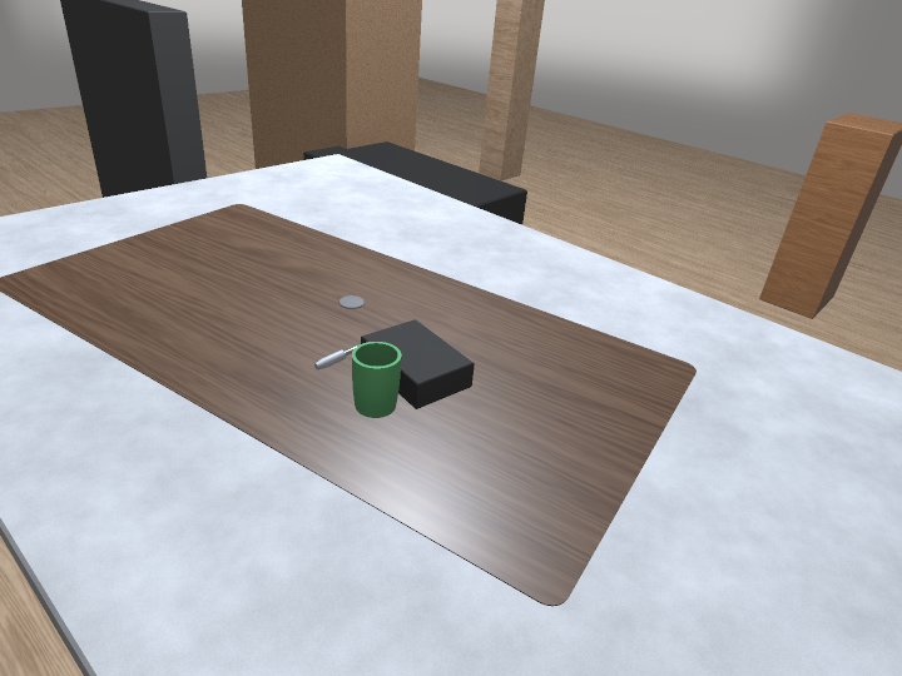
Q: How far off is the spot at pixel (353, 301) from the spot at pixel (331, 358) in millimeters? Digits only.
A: 106
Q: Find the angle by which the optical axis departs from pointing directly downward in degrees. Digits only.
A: 59
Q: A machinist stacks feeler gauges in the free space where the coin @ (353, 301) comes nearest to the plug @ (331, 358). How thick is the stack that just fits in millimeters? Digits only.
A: 69
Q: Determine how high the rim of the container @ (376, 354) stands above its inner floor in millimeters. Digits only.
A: 40
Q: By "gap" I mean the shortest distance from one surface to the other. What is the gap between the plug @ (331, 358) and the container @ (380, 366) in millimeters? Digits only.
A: 43
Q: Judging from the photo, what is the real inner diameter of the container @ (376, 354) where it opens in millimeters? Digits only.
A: 29
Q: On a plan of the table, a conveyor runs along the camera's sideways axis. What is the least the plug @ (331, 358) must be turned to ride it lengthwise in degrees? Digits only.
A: 48
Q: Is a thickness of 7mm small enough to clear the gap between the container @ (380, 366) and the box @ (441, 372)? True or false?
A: false
